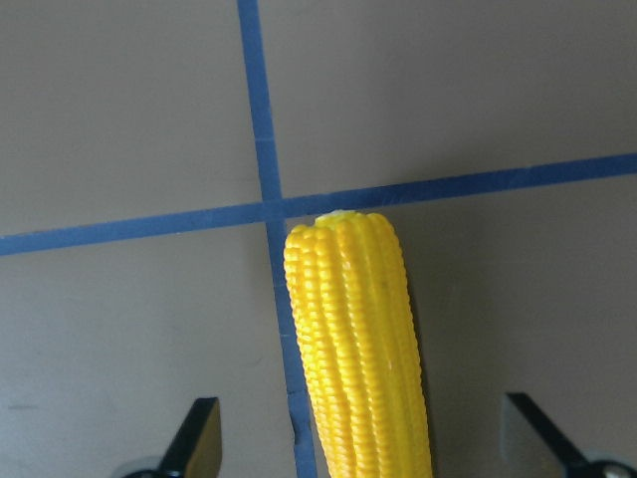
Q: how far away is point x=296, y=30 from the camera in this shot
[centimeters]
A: 22.1 cm
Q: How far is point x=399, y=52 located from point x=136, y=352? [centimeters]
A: 19.8 cm
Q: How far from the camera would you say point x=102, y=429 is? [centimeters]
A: 23.9 cm
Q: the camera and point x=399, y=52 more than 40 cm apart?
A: No
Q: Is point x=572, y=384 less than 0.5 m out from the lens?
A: Yes
